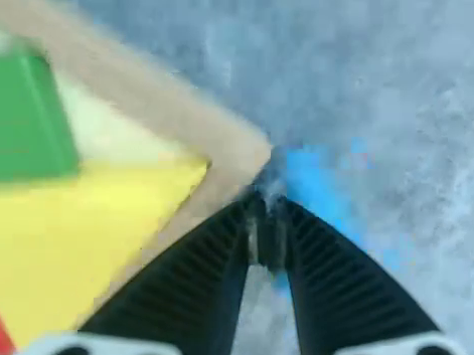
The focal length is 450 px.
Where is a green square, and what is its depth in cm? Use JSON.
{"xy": [19, 140], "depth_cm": 10.8}
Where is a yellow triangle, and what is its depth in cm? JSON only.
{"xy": [48, 243], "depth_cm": 11.9}
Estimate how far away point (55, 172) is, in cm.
11.1
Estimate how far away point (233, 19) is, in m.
0.11
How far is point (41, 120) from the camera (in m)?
0.11
